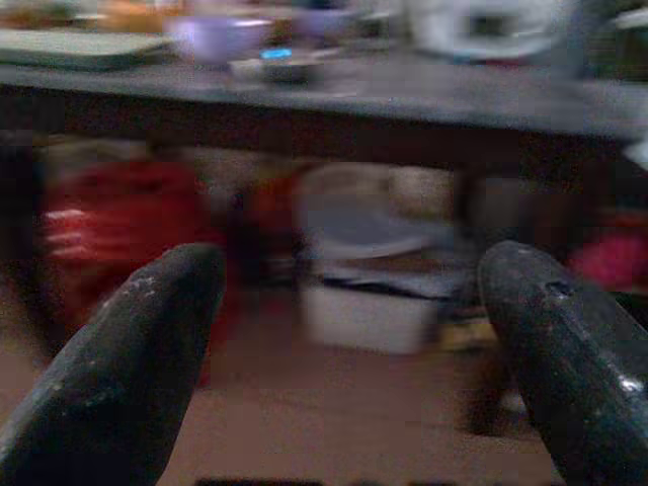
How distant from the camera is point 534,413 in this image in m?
0.077

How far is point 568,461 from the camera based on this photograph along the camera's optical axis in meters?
0.068

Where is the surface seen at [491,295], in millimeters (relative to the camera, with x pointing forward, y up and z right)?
(95, -12, 38)

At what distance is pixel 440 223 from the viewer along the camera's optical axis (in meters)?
1.001

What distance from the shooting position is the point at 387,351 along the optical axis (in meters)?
1.045

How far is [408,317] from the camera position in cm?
94.5

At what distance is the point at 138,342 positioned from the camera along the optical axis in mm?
63

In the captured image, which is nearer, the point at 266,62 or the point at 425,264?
the point at 266,62

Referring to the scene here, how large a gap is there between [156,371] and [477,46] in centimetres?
92.6

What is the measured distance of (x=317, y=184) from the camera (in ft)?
3.340

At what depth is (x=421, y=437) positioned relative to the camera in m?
0.867

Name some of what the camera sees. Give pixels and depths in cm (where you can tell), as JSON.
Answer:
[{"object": "small dark dish", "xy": [278, 68], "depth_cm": 53.1}, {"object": "purple bowl", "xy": [218, 39]}, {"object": "flat pale tray", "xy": [70, 46]}]

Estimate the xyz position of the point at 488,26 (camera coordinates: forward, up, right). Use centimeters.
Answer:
(81.9, 44.2, 32.6)

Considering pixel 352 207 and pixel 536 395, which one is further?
pixel 352 207

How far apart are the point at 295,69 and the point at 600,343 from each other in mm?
537

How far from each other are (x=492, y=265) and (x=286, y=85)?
1.666ft

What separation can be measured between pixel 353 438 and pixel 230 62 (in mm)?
763

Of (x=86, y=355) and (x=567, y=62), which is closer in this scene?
(x=86, y=355)
